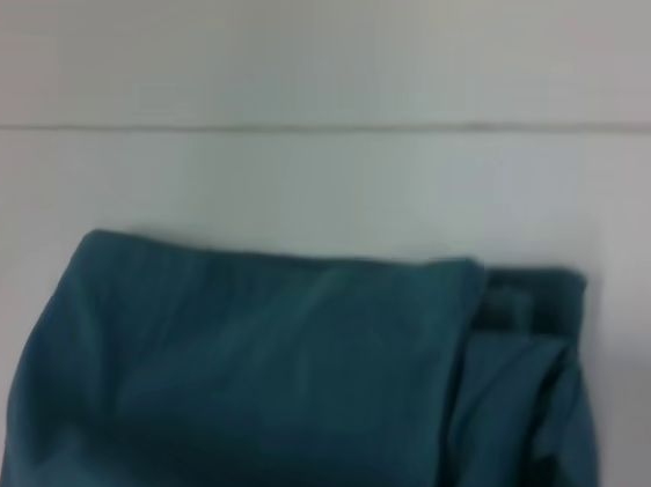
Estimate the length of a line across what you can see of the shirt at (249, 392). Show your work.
Real span: about 28.4 cm
Opposite edges: (11, 392), (586, 392)
Span in pixels = 586 - 11 = 575 px
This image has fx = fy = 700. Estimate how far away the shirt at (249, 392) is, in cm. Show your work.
Distance from the camera = focal length * real span / span in pixels = 700 * 28.4 / 575 = 34.6 cm
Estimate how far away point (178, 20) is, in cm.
49.0
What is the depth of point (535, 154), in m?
0.345
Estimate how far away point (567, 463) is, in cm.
28.0
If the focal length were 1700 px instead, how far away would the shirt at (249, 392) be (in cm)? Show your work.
Distance from the camera = focal length * real span / span in pixels = 1700 * 28.4 / 575 = 84.0 cm
